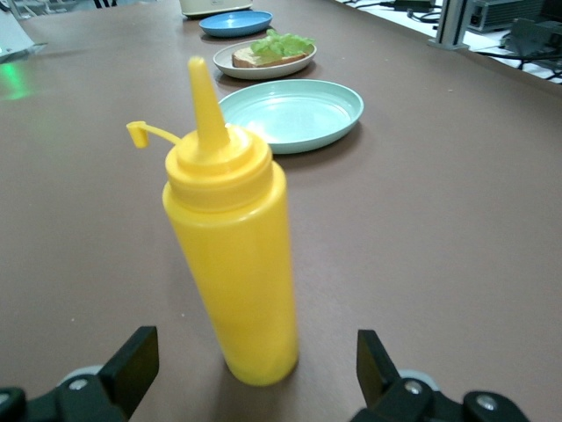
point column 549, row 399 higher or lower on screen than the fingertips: Lower.
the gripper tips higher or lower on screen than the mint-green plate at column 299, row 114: Lower.
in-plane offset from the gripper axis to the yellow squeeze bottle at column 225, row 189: Left by 0.8 cm, up by 7.3 cm.
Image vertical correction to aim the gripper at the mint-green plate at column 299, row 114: Up.
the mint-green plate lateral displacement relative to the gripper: Right by 3.7 cm.
